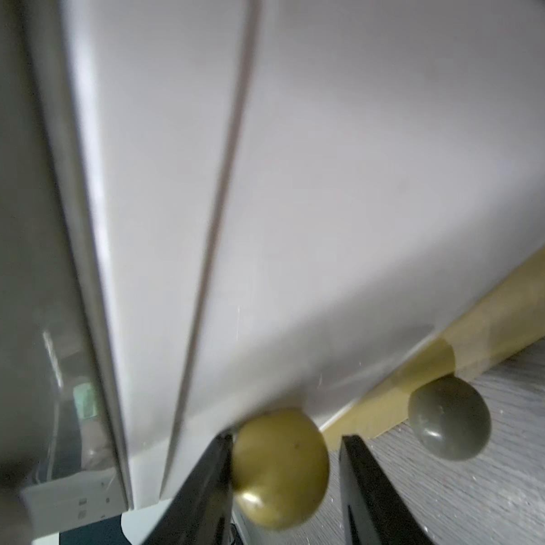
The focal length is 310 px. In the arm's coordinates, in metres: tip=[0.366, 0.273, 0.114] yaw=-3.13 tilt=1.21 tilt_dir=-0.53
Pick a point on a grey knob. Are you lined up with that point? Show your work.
Grey knob: pixel (448, 413)
Where the gripper would land, going straight down: (497, 403)
Gap right in the picture: about 0.011 m, after correcting for the viewing angle (in raw pixels, the point is left of the landing spot)
Gap up in the picture: about 0.006 m, after correcting for the viewing angle (in raw pixels, the point is below the landing spot)
Picture right, in the arm's axes = (cos(yaw), sin(yaw)) = (cos(-3.13), sin(-3.13)) = (-1.000, -0.012)
Picture up, in the arm's axes = (-sin(yaw), cos(yaw)) = (0.012, -1.000)
Move = gap right * picture right + gap up * picture up = 0.011 * (-1.000, -0.012) + 0.006 * (0.012, -1.000) = (-0.011, -0.006) m
New position = tip + move = (0.366, 0.273) + (-0.011, -0.006) = (0.355, 0.267) m
Distance to move = sqrt((-0.011)^2 + (-0.006)^2) = 0.013 m
Lined up (within 0.02 m)? 0.013 < 0.02, so yes
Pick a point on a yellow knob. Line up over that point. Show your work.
Yellow knob: pixel (279, 449)
Where the gripper would land, going straight down: (497, 403)
Gap right in the picture: about 0.013 m, after correcting for the viewing angle (in raw pixels, the point is left of the landing spot)
Gap up in the picture: about 0.008 m, after correcting for the viewing angle (in raw pixels, the point is below the landing spot)
Picture right, in the arm's axes = (cos(yaw), sin(yaw)) = (cos(-3.13), sin(-3.13)) = (-1.000, -0.012)
Picture up, in the arm's axes = (-sin(yaw), cos(yaw)) = (0.012, -1.000)
Move = gap right * picture right + gap up * picture up = 0.013 * (-1.000, -0.012) + 0.008 * (0.012, -1.000) = (-0.013, -0.008) m
New position = tip + move = (0.366, 0.273) + (-0.013, -0.008) = (0.353, 0.265) m
Distance to move = sqrt((-0.013)^2 + (-0.008)^2) = 0.015 m
Lined up already (within 0.02 m)? 0.015 < 0.02, so yes
